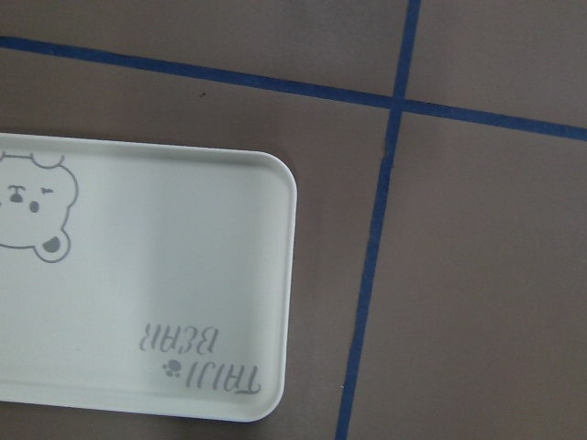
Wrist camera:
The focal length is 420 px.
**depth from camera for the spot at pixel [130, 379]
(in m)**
Approximately 0.363 m.

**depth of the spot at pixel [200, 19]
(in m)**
Close to 0.347 m.

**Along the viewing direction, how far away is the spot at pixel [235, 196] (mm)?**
Around 353 mm.

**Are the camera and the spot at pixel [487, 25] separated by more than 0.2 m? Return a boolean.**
True

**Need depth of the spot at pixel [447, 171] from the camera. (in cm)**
35.2 cm, roughly.

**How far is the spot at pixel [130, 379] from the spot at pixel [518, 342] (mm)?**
I'd say 333 mm.

